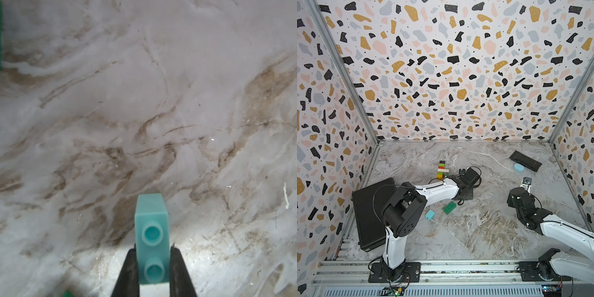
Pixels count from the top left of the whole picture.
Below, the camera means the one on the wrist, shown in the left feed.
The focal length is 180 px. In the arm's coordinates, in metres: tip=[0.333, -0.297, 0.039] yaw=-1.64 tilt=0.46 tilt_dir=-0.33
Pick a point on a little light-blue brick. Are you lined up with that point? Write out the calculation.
Little light-blue brick: pixel (152, 220)
Spot straight below the gripper: (155, 258)
Error right in the picture ≈ -0.003 m
Error up in the picture ≈ 0.024 m
Picture right, in the arm's axes = (cos(yaw), sin(yaw)) = (cos(-1.64), sin(-1.64)) = (-0.069, -0.998)
Picture up, in the arm's axes = (-sin(yaw), cos(yaw)) = (0.998, -0.069)
Move = error right * picture right + error up * picture up = -0.003 * (-0.069, -0.998) + 0.024 * (0.998, -0.069) = (0.024, 0.001) m
New position = tip + move = (0.333, -0.297) + (0.024, 0.001) = (0.357, -0.296) m
Length of the move = sqrt(0.024^2 + 0.001^2) = 0.024 m
Lined up (within 0.02 m)? 0.024 >= 0.02, so no
